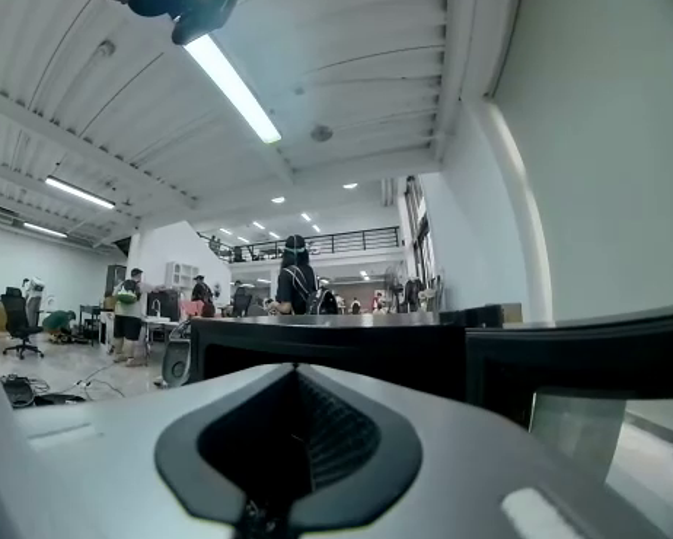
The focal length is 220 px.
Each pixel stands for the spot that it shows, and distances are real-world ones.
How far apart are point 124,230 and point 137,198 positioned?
1442 mm

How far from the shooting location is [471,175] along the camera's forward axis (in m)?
1.761

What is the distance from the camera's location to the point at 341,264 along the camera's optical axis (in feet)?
16.692

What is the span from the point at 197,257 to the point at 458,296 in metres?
5.115

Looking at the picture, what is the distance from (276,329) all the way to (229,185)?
3.416 metres

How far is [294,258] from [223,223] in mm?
2928

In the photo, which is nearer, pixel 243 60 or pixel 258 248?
pixel 243 60

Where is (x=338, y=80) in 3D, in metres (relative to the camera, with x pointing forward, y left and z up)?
(1.512, -0.078, 1.587)

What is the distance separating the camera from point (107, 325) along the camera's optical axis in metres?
2.703

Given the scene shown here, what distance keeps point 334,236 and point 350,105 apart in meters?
3.323

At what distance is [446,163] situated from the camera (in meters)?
2.297

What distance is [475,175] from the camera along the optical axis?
1681 millimetres

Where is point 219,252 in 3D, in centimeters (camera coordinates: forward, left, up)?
(478.8, 281.1, 39.3)

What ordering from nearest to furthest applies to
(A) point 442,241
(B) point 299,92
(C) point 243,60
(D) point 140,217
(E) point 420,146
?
(C) point 243,60, (B) point 299,92, (E) point 420,146, (A) point 442,241, (D) point 140,217

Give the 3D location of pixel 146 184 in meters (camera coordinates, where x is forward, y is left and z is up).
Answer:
(2.375, 2.781, 1.271)

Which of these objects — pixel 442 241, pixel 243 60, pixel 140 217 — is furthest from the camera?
pixel 140 217

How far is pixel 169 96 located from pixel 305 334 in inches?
94.28

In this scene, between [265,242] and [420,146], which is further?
[265,242]

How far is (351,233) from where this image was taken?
195.16 inches

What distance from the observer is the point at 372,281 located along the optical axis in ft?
16.417

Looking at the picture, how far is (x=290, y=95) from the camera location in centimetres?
159.8

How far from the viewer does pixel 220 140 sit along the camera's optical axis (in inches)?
79.05
